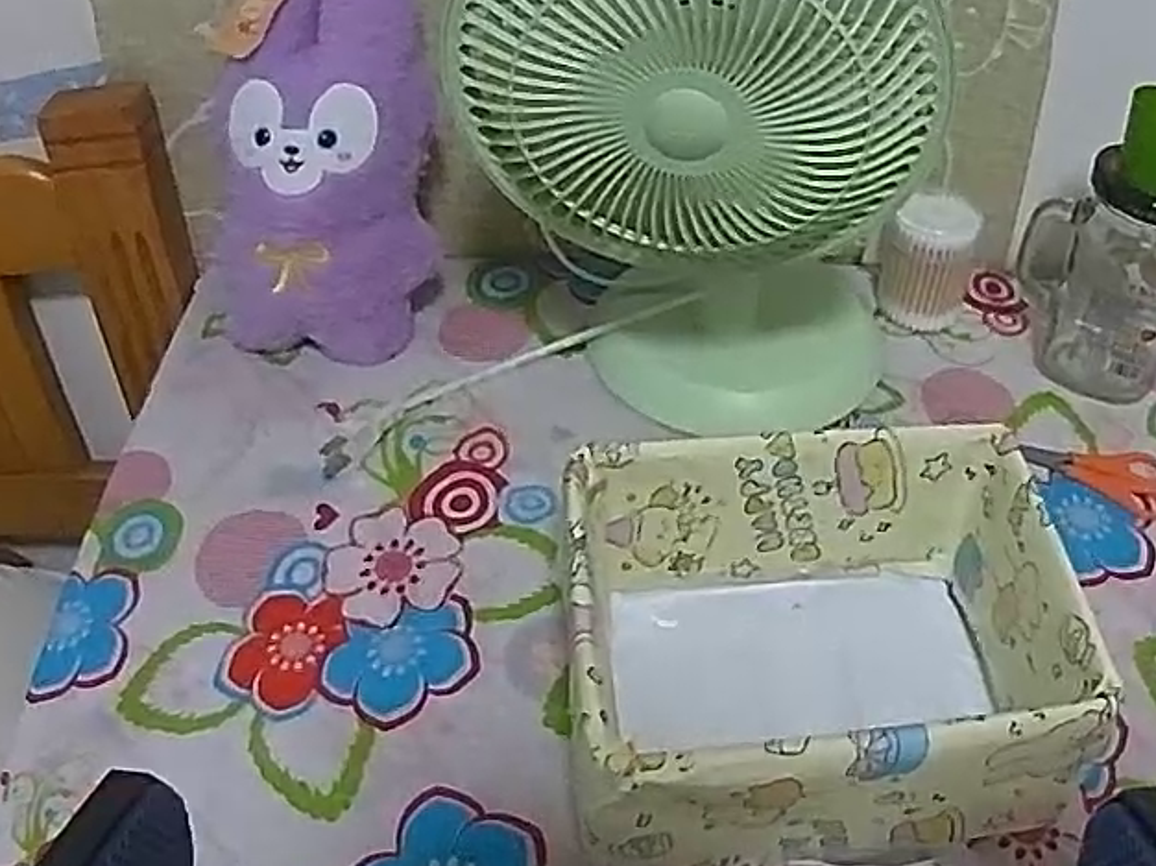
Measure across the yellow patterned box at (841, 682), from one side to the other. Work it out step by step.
Actual size ≈ 17.9 cm
Edges: (823, 431), (855, 858)
Size in the image = √((855 - 823)² + (858 - 431)²) = 428 px
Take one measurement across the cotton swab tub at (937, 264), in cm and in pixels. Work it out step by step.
Actual size ≈ 8.9 cm
Edges: (904, 327), (945, 191)
Size in the image = √((945 - 904)² + (327 - 191)²) = 142 px
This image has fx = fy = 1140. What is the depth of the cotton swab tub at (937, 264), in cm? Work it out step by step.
Depth = focal length · actual size / size in the image = 1140 · 8.9 / 142 = 71.5 cm
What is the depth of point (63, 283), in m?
0.738
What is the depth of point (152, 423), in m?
0.626
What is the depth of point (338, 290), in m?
0.625
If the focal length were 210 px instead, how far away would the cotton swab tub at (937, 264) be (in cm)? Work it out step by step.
Depth = focal length · actual size / size in the image = 210 · 8.9 / 142 = 13.2 cm
